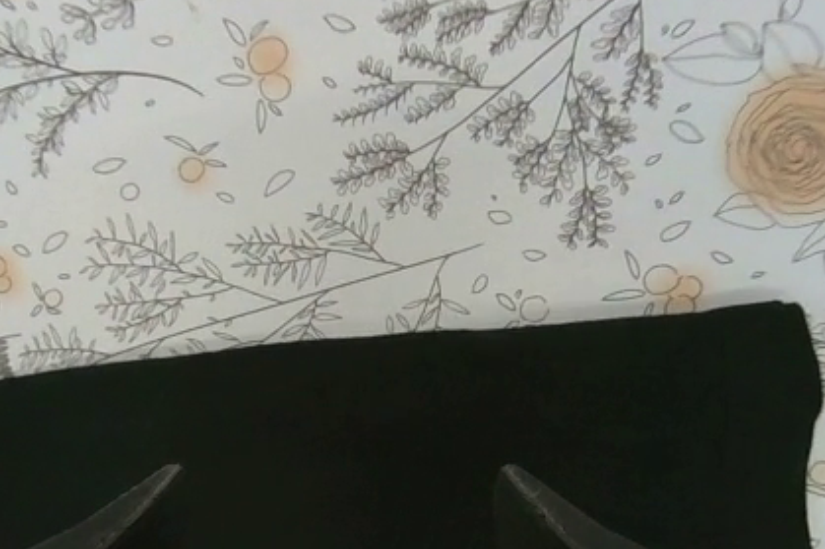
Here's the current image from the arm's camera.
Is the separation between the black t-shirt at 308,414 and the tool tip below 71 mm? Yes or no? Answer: no
